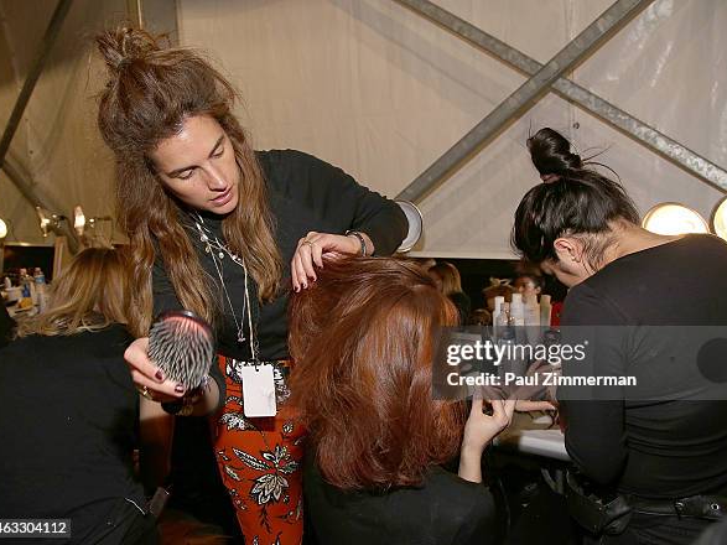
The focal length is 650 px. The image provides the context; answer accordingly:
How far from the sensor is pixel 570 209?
1.28 meters

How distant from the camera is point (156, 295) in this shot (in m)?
1.41

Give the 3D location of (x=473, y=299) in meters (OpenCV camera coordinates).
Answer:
(0.47, 0.11, 2.78)

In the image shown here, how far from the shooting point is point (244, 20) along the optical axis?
3297mm

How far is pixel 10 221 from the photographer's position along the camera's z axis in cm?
449

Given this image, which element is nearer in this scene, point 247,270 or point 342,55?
point 247,270

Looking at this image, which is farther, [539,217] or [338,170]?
[338,170]

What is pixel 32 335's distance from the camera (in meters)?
1.43

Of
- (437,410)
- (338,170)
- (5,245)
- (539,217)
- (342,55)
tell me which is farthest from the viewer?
(5,245)

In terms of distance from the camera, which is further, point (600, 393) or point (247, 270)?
point (247, 270)

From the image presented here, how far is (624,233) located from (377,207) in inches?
22.3

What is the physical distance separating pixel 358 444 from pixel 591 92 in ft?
6.35

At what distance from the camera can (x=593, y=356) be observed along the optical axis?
1.14 m

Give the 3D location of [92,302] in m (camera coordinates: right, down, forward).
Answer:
(-0.65, 0.07, 1.55)

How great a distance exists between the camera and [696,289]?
3.65ft

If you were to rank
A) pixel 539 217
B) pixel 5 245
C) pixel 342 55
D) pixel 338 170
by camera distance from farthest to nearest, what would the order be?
pixel 5 245
pixel 342 55
pixel 338 170
pixel 539 217

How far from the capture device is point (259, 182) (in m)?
1.40

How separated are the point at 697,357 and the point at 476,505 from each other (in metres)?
0.48

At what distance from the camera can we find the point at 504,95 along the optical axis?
8.94 ft

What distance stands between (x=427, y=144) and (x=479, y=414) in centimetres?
184

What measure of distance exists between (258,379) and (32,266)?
3.37 metres

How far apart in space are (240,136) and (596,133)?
1668 millimetres

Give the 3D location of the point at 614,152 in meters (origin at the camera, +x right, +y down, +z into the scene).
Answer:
(0.98, -0.47, 2.51)
